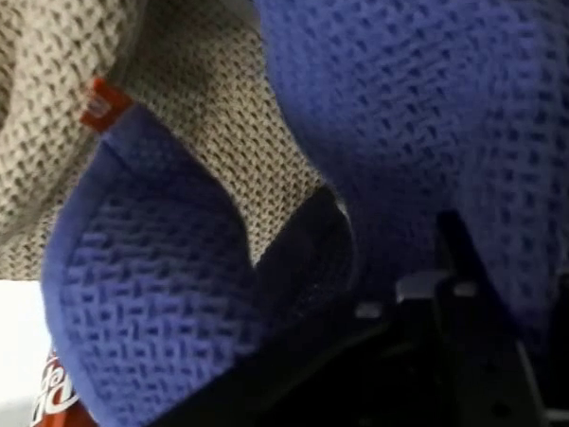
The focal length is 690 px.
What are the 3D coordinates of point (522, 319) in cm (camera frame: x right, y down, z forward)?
(4.2, 1.9, 12.0)

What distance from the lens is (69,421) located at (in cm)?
35.0

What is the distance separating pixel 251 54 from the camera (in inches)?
10.24

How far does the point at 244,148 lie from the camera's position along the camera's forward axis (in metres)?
0.287

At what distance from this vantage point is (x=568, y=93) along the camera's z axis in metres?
0.124

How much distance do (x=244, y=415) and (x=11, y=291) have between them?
355 mm

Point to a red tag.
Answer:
(106, 103)

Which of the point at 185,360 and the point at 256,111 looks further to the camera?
the point at 256,111

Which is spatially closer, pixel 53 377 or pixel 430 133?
pixel 430 133

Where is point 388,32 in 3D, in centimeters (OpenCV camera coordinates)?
(2.2, -3.7, 14.0)

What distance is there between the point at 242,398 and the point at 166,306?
0.044m

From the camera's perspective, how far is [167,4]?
9.47 inches

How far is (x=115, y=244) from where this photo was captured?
0.483ft

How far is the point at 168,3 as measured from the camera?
0.241 metres

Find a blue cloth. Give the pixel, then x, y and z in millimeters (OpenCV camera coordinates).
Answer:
[435, 61], at (31, -31, 139)

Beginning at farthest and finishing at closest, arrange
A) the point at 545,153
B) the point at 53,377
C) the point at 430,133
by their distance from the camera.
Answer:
the point at 53,377, the point at 430,133, the point at 545,153

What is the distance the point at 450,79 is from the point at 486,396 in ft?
0.236

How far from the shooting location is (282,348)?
0.365ft

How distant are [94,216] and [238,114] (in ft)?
0.448
